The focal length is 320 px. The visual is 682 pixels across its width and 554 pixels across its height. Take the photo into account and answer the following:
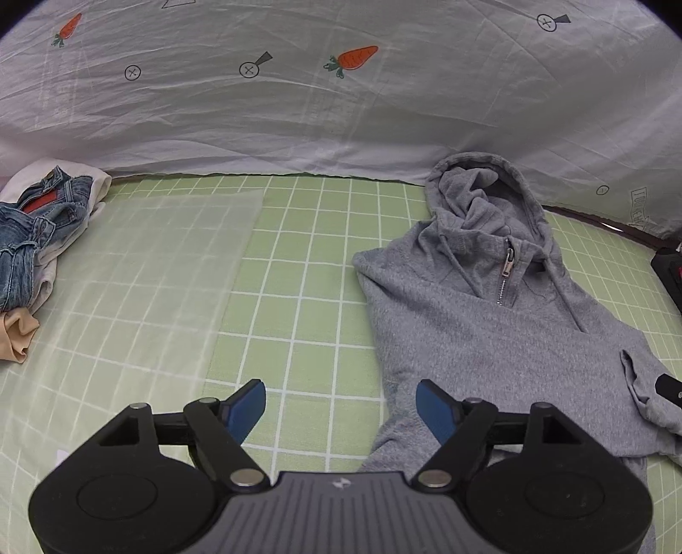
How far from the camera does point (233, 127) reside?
403 mm

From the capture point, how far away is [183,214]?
370 mm

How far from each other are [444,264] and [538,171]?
0.281 m

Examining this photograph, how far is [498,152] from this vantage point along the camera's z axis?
0.397 m

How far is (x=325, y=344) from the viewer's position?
0.889ft

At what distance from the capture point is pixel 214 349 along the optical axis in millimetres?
260

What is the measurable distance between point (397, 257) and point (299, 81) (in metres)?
0.284

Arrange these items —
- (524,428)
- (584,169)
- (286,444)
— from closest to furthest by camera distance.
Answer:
(524,428)
(286,444)
(584,169)

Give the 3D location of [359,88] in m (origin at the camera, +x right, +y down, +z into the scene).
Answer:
(0.026, -0.298, 0.351)

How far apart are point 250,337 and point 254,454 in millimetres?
102

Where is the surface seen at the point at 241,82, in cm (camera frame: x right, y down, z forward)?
(-13.8, -31.9, 34.7)

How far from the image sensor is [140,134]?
14.89 inches

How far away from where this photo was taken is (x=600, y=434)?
20.4 cm

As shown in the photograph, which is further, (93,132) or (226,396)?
(93,132)

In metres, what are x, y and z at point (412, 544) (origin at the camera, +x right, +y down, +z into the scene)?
(0.012, 0.040, 0.043)

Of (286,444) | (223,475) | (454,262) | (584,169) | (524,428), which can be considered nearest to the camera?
(223,475)

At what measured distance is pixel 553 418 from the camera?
79mm

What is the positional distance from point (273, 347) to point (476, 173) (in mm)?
325

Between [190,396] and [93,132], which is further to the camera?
[93,132]

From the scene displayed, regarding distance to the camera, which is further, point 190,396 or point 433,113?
point 433,113

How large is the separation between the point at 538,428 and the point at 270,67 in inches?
18.52

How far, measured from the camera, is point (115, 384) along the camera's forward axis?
229mm

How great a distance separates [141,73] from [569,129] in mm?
647
